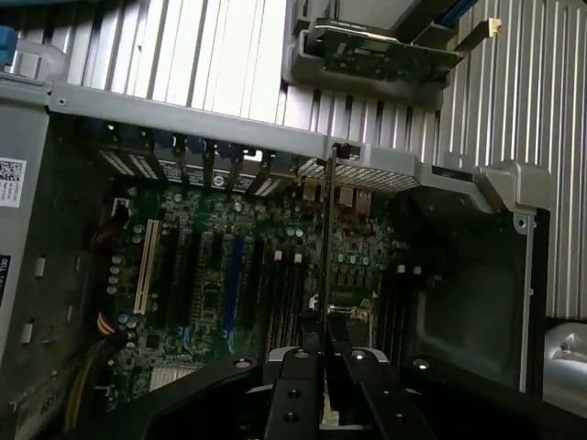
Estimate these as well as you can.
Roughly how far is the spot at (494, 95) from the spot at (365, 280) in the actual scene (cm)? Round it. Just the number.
31
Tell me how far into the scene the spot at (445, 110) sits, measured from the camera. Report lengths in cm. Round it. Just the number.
45
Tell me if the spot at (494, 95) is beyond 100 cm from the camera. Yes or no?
No
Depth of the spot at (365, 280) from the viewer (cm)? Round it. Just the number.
39
